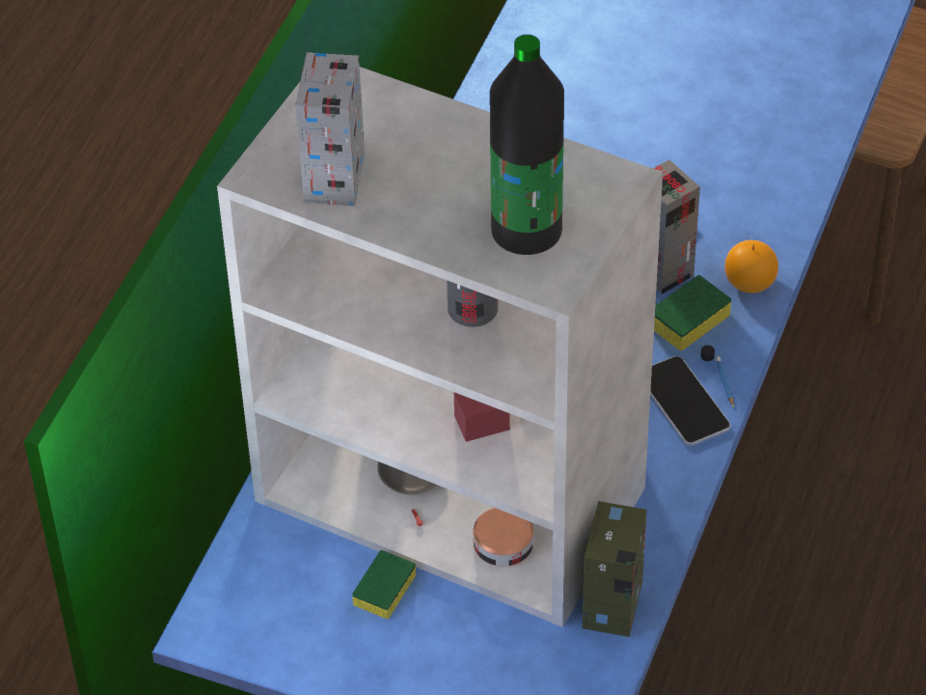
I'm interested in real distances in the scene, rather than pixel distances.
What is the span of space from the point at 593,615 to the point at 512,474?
0.787 feet

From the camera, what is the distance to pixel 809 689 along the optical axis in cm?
476.1

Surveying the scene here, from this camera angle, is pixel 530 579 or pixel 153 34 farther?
pixel 153 34

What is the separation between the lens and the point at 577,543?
12.038 feet

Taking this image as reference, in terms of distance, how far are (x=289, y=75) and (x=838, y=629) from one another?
155.2 centimetres

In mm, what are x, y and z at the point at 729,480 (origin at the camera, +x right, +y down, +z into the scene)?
(498, 248, 5069)

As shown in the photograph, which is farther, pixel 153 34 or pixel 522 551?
pixel 153 34

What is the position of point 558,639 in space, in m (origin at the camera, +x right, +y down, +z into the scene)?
(0.132, 0.402, 3.739)

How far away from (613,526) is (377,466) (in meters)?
0.410

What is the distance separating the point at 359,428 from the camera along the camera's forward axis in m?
3.698

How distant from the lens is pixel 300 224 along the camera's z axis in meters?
3.390

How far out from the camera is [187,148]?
5668mm

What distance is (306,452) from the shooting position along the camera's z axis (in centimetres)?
394.1

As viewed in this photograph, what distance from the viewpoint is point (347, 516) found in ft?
12.673

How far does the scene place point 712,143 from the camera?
14.328 ft

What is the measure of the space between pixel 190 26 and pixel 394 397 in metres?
2.365

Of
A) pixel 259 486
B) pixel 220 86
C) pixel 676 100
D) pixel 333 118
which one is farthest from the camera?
pixel 220 86
